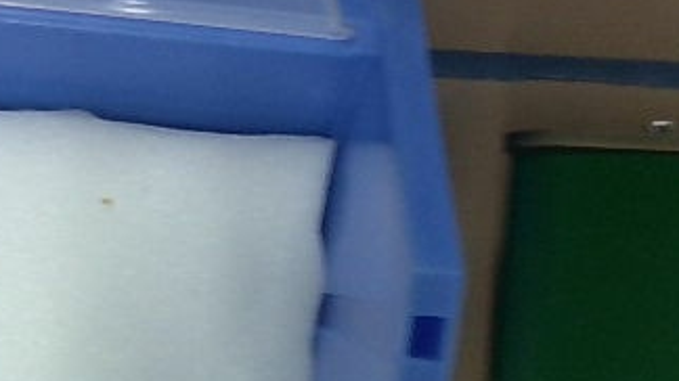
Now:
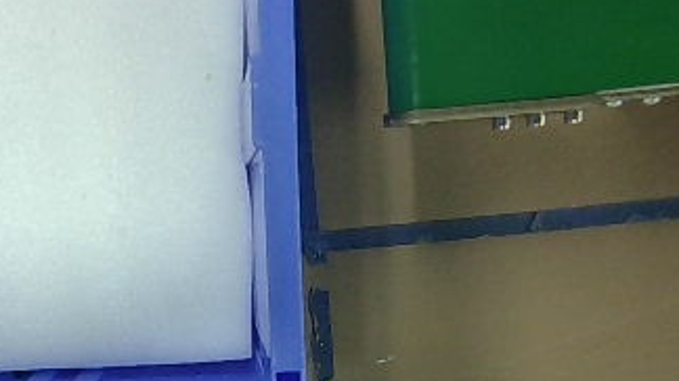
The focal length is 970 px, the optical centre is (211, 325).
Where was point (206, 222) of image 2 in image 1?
out of view
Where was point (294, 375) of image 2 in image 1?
out of view
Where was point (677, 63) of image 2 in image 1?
out of view
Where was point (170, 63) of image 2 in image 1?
out of view
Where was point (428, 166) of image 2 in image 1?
out of view
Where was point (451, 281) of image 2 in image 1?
out of view
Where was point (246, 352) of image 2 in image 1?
out of view
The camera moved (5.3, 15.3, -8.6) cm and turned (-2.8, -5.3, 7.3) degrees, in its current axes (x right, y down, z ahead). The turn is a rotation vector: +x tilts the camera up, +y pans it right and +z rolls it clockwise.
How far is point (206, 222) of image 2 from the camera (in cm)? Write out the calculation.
Same point in image 1: out of view, so can't triangulate
Estimated depth ≈ 42.4 cm
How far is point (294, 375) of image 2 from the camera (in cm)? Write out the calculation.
Same point in image 1: out of view, so can't triangulate
Estimated depth ≈ 32.7 cm
